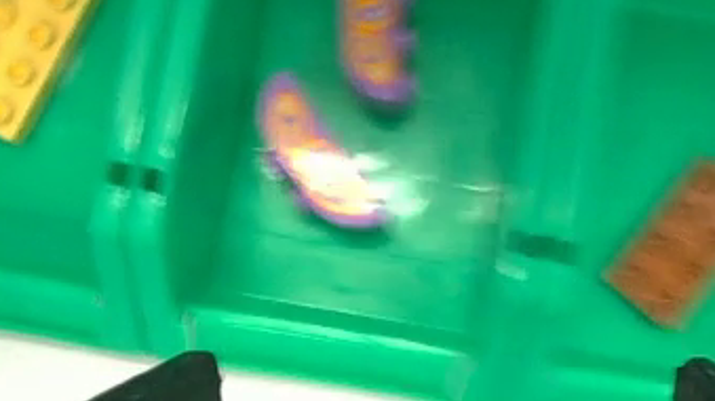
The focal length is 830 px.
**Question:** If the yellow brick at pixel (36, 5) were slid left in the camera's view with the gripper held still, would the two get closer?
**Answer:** No

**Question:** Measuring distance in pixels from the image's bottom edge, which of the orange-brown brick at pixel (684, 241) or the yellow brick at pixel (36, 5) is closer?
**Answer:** The orange-brown brick

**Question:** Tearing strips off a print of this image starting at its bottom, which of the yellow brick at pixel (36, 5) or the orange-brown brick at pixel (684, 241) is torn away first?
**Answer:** The orange-brown brick

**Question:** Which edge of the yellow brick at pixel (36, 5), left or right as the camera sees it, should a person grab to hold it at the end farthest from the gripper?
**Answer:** Left

